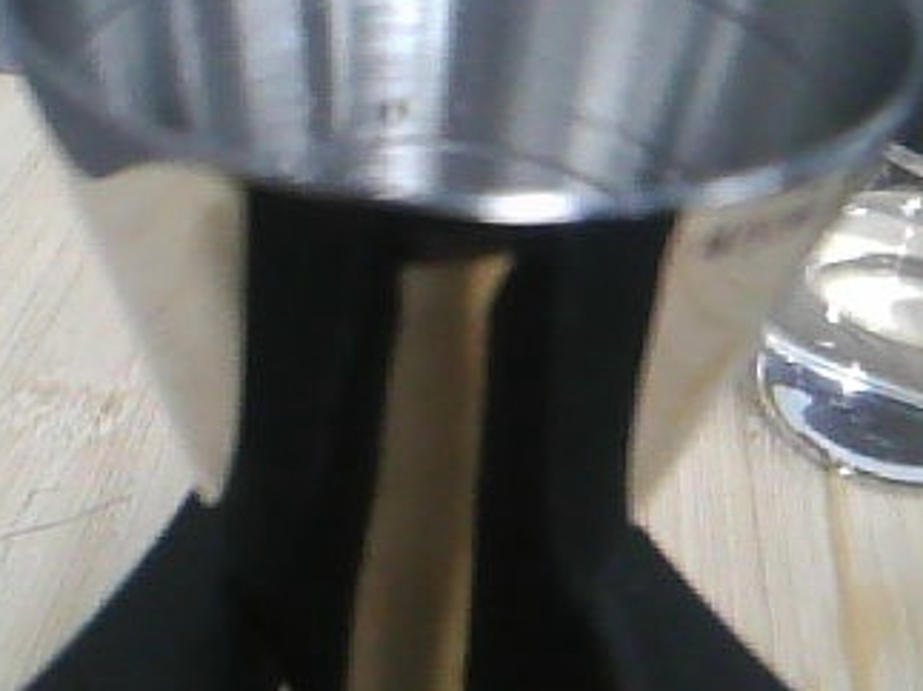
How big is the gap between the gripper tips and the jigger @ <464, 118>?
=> 1.6 inches.
